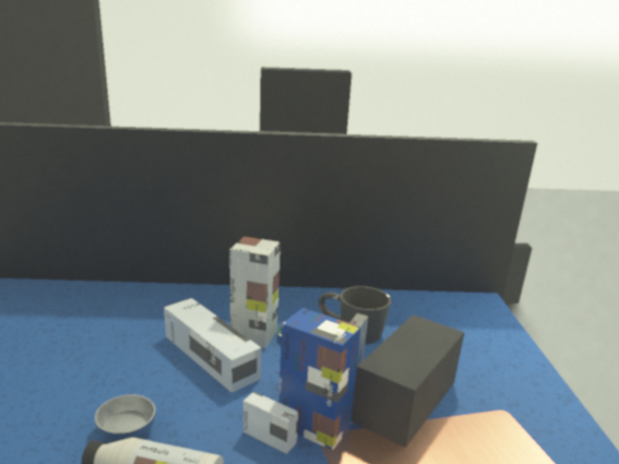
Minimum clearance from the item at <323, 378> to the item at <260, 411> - 0.01 m
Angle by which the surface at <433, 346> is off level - 0 deg
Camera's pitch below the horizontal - 21 deg
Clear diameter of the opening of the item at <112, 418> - 0.06 m
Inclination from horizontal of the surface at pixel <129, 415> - 2 deg
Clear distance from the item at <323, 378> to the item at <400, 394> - 0.01 m
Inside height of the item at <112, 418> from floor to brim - 0.02 m
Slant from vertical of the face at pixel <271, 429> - 0 deg
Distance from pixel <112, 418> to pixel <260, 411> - 0.18 m
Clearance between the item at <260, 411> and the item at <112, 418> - 0.10 m
